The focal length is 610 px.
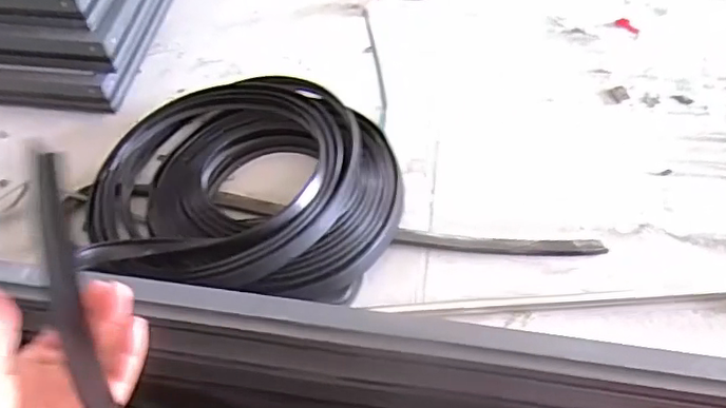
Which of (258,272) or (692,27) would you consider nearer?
(258,272)

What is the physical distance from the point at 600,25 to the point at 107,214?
3.555ft

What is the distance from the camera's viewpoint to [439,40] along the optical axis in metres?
1.295

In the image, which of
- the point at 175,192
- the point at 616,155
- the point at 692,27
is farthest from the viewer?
the point at 692,27

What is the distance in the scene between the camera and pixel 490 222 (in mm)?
1064

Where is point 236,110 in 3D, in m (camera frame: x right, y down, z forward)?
(-0.243, -0.181, 1.181)

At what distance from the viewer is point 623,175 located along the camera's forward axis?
113.3 centimetres

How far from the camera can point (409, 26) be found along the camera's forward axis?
1292 mm

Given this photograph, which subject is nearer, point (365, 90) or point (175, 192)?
point (175, 192)

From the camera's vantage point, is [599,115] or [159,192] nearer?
[159,192]

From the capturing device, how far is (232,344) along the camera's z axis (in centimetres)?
70.0

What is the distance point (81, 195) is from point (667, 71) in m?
1.168

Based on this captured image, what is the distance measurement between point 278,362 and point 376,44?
752 mm

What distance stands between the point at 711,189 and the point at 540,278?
389 mm

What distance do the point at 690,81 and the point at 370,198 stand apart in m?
0.741

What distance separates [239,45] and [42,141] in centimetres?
43.4

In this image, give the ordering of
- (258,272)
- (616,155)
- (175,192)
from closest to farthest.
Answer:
1. (258,272)
2. (175,192)
3. (616,155)

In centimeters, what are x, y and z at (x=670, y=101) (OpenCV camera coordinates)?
(61.6, -20.5, 121.6)

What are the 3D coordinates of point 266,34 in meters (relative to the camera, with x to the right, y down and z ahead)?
(-0.209, -0.368, 1.329)

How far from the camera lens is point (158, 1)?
132.9 cm

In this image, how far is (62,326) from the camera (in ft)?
1.320

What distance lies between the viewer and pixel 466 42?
1.302 meters

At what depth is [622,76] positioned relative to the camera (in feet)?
4.082
